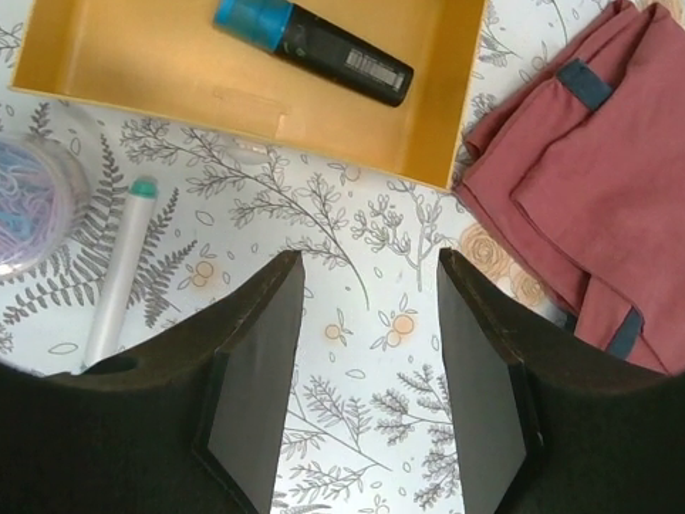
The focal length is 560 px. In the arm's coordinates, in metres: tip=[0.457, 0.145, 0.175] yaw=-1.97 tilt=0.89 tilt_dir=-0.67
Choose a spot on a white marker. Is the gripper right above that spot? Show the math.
White marker: at (141, 195)
Going straight down, the gripper lands at: (280, 219)
Offset right in the image ≈ -0.069 m
Offset up in the image ≈ 0.014 m
Image right, in the arm's axes = (cos(yaw), sin(yaw)) = (cos(-1.97), sin(-1.97)) = (-0.389, -0.921)
Image up, in the arm's axes = (-sin(yaw), cos(yaw)) = (0.921, -0.389)
Move = offset right × image right + offset up × image up = -0.069 × (-0.389, -0.921) + 0.014 × (0.921, -0.389) = (0.040, 0.058) m
Target = tip + move = (0.457, 0.145) + (0.040, 0.058) = (0.497, 0.203) m
Length of the move = √(0.040² + 0.058²) = 0.070 m
Lined up (within 0.02 m)? 0.070 ≥ 0.02, so no
